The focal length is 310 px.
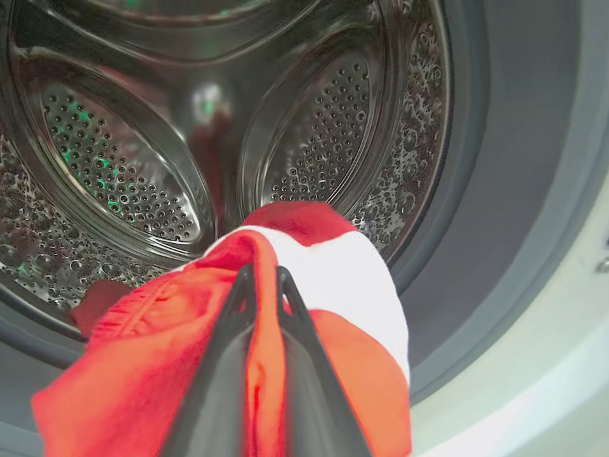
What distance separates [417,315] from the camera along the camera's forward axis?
0.15 metres

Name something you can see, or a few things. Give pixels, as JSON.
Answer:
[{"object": "grey rubber ring", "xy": [467, 222]}, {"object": "steel drum", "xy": [118, 178]}]

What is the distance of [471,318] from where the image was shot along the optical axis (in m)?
0.13

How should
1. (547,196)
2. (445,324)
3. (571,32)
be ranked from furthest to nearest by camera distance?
(445,324) → (547,196) → (571,32)

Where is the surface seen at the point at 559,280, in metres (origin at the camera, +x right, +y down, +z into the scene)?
(0.105, 0.022, 0.139)

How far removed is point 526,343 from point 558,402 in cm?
4.7

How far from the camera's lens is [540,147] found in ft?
0.34

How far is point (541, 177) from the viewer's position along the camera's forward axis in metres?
0.11

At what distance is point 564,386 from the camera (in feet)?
0.56

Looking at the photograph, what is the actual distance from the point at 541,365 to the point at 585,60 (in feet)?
0.48

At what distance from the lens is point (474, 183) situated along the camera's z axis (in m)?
0.13

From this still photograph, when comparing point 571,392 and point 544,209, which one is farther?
point 571,392

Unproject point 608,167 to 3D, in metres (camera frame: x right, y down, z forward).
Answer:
(0.105, -0.021, 0.115)

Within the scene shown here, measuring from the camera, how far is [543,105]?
0.317ft

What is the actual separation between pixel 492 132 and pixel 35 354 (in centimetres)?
25.8

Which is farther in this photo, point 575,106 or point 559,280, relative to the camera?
point 559,280

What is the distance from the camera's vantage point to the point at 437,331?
144 millimetres
